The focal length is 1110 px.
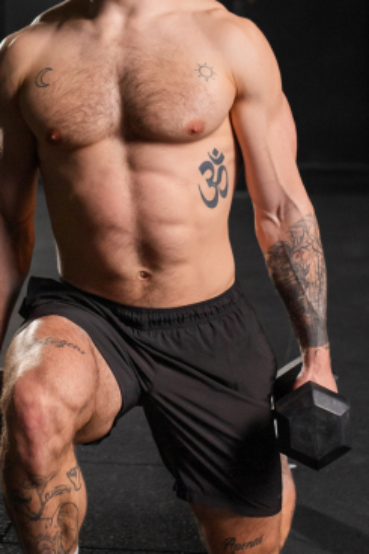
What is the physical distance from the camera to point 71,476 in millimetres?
1660

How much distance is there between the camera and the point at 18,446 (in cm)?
158

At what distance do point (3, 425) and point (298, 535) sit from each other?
2.78 ft

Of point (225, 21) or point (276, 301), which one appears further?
point (276, 301)

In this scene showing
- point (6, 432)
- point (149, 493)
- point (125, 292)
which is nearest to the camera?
point (6, 432)

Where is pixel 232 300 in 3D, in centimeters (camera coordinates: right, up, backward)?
(8, -4, -199)

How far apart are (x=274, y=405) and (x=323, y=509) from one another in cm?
57

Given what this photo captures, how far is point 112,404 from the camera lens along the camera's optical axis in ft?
5.88

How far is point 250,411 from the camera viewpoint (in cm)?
191

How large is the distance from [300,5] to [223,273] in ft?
19.7

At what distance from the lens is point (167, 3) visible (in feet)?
6.19

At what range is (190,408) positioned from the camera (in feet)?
6.16

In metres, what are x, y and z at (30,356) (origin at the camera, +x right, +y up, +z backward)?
(-0.23, -0.12, -1.68)

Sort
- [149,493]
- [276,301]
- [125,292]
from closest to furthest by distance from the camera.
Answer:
[125,292] < [149,493] < [276,301]

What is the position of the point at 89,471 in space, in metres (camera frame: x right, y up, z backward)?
(-0.22, -0.44, -2.59)

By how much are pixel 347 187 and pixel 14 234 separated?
5360 millimetres

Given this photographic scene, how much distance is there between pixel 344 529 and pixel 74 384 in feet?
2.83

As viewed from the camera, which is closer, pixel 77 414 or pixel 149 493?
pixel 77 414

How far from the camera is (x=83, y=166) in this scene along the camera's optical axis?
6.08ft

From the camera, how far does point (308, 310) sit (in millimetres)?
1927

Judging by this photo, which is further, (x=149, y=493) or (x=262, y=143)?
(x=149, y=493)

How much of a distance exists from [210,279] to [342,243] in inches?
134

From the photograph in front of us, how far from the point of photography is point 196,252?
1.91 m
